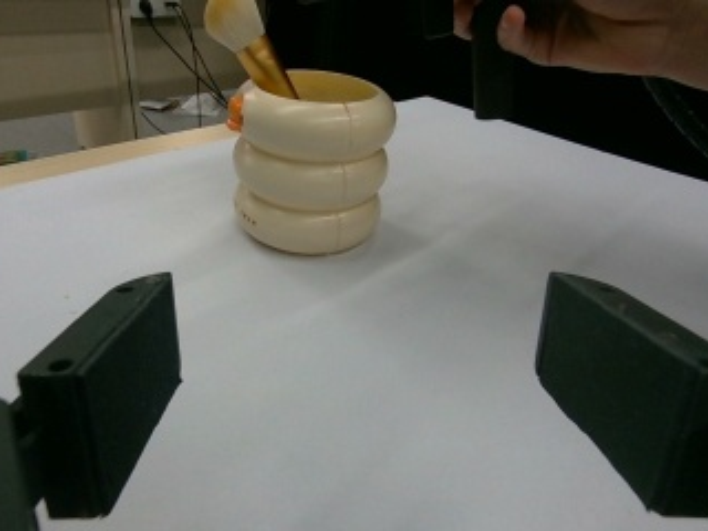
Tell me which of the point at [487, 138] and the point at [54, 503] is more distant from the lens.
The point at [487, 138]

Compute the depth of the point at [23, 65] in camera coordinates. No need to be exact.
1.28m

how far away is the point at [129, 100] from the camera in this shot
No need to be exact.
1.54m

